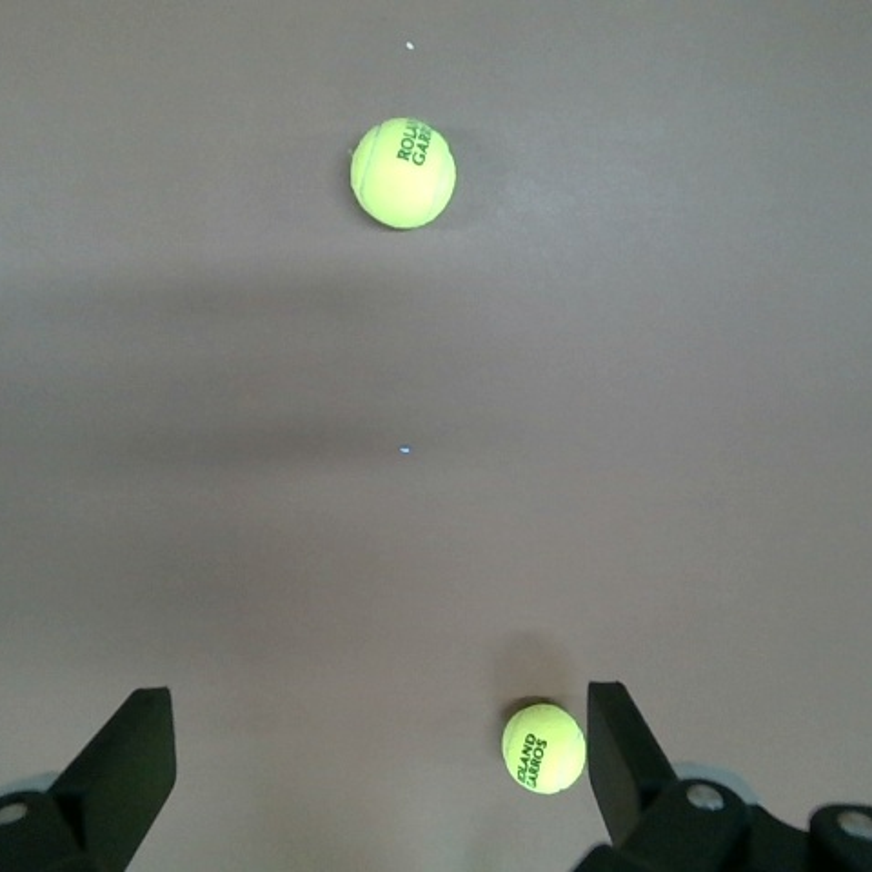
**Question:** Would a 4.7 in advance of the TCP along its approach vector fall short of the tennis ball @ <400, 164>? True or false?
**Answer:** True.

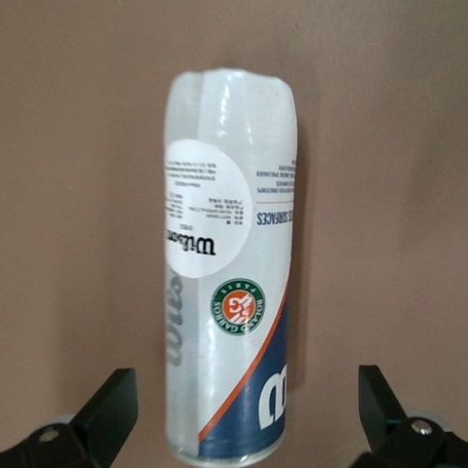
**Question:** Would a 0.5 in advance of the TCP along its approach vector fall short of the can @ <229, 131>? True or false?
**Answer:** True.

